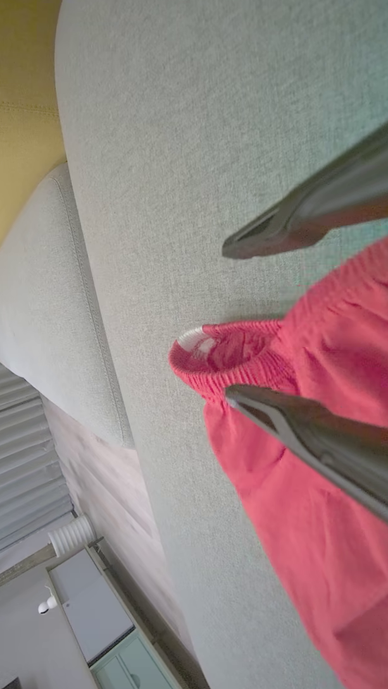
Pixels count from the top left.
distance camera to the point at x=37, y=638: 241.7 cm
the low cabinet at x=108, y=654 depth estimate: 190.7 cm
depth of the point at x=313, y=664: 23.6 cm
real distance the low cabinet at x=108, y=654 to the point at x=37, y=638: 92.3 cm
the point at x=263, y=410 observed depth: 8.9 cm
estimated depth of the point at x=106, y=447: 197.3 cm
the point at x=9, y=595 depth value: 280.1 cm
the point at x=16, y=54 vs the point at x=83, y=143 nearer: the point at x=83, y=143
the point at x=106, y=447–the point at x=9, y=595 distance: 206.2 cm
